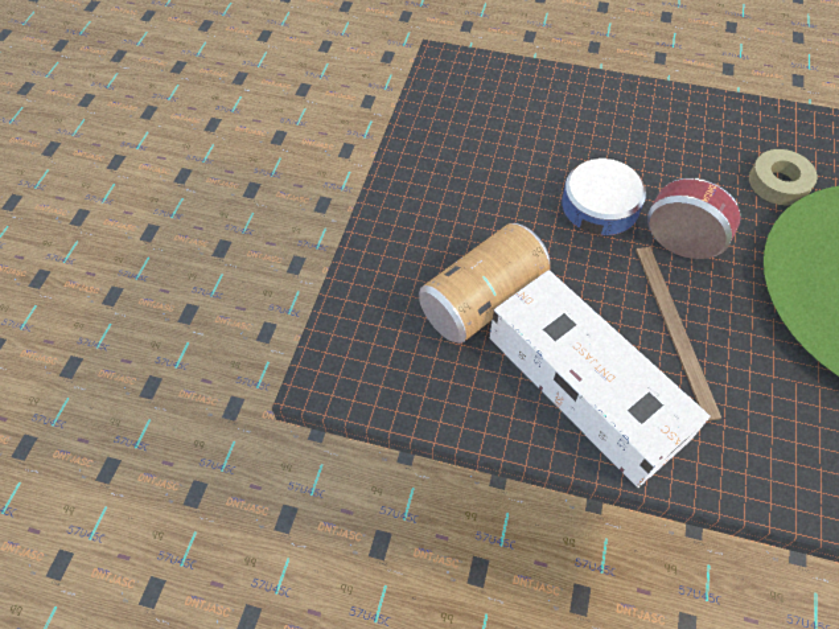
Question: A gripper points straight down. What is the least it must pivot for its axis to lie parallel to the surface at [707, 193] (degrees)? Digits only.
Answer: 88

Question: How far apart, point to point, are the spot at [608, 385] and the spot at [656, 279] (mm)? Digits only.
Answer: 174

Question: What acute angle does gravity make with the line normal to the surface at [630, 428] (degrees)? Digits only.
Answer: 0

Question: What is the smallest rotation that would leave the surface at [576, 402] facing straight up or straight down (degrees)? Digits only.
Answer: 89

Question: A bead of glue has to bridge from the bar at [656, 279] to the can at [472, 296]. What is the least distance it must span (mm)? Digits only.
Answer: 109

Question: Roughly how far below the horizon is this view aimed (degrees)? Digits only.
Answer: 59

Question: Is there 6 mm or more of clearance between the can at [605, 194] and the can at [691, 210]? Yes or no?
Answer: yes

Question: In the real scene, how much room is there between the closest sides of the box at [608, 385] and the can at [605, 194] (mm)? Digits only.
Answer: 101

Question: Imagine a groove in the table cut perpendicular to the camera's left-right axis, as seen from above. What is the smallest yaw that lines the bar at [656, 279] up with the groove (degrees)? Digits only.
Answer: 8

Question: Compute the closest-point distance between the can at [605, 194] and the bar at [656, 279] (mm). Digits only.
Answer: 25

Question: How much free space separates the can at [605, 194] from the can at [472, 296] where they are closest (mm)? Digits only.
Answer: 78

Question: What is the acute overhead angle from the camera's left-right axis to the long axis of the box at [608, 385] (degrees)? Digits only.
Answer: 51

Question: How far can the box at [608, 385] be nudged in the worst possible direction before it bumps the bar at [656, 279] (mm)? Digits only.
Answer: 24

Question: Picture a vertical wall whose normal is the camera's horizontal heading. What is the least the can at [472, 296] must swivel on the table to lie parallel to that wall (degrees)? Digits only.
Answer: 41

